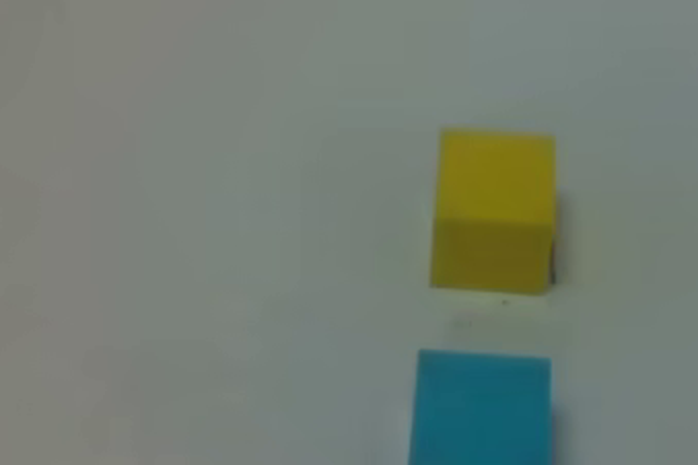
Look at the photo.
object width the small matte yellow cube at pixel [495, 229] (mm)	38
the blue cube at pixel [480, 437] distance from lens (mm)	355
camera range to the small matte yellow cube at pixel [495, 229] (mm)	406
